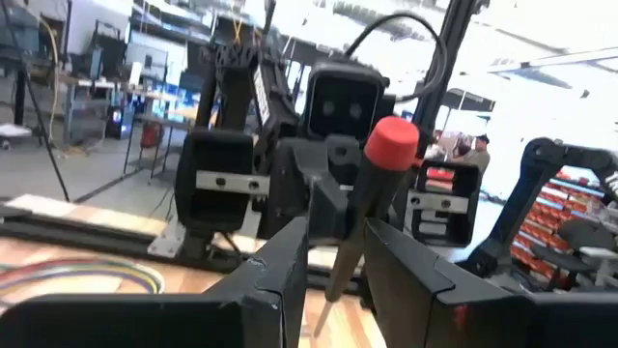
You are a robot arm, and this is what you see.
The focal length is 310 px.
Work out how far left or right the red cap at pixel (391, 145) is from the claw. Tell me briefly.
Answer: Should be 0.5 inches to the right.
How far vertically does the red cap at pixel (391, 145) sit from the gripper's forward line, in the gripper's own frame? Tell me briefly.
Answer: Around 1.3 inches up, I think.
